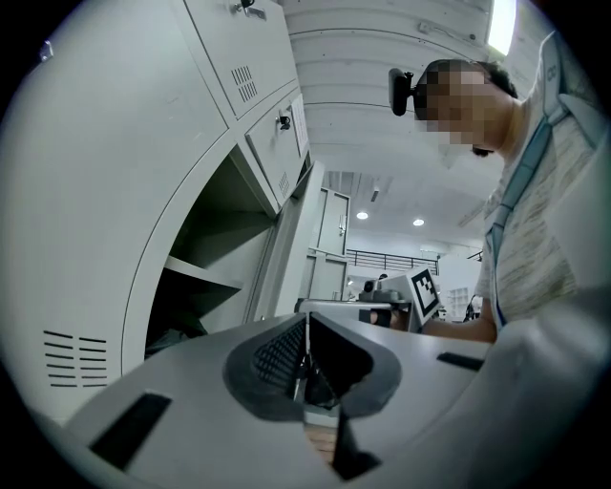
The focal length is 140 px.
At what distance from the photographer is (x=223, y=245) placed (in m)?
0.439

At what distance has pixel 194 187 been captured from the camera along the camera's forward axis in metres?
0.153

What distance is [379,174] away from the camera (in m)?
1.489

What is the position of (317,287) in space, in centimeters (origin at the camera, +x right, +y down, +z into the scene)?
(4.7, 19.0, 62.9)

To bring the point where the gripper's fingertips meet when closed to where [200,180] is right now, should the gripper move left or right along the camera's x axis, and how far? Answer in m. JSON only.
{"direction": "left", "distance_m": 0.152}

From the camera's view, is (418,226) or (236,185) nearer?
(236,185)

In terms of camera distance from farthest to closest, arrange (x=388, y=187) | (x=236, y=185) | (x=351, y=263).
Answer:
1. (x=351, y=263)
2. (x=388, y=187)
3. (x=236, y=185)

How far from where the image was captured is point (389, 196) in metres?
4.415

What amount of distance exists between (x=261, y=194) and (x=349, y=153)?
64.15 inches

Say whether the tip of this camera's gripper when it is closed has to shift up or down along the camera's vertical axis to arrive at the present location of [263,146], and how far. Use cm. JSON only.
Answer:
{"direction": "up", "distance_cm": 27.7}

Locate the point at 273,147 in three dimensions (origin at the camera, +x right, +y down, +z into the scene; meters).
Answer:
(-0.086, -0.252, 0.324)

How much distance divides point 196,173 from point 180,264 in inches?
5.50

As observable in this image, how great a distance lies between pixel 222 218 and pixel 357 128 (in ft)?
5.492

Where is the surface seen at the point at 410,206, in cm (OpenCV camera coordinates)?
(373.2, -140.8, 449.3)

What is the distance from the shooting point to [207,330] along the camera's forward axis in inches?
13.09

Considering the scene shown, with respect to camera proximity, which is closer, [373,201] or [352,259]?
[373,201]

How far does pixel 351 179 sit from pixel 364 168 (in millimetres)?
3095

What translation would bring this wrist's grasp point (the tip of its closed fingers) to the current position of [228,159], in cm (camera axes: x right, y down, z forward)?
(-16.1, -22.3, 12.7)

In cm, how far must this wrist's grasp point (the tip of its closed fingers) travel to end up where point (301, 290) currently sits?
54.0

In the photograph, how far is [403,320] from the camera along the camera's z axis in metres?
0.140

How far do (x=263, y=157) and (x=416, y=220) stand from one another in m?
6.567

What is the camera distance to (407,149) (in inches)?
50.51

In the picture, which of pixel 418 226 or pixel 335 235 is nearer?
pixel 335 235

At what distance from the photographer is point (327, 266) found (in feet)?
2.175

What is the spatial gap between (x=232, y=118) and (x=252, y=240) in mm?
323

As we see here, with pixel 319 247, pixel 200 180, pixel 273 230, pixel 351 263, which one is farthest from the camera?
pixel 351 263

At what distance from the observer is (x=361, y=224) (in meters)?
5.981
